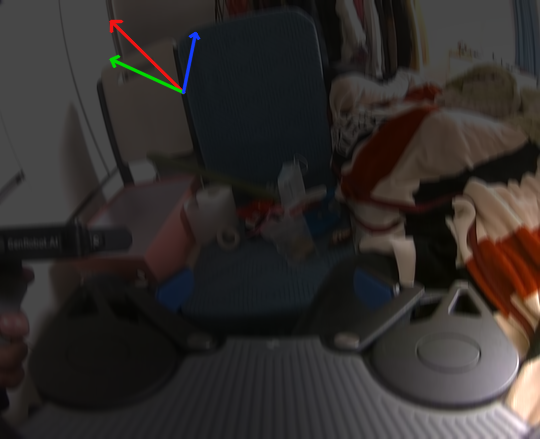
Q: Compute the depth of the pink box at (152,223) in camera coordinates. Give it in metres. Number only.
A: 0.750
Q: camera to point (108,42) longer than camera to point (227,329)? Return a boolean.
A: true
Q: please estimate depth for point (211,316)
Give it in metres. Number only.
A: 0.464
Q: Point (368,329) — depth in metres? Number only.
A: 0.060
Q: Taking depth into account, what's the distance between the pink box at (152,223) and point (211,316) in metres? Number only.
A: 0.428
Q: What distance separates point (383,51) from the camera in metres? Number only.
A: 1.275
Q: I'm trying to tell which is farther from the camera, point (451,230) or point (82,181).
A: point (82,181)
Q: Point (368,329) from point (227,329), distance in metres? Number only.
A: 0.484
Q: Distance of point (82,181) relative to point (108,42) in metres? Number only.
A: 0.680
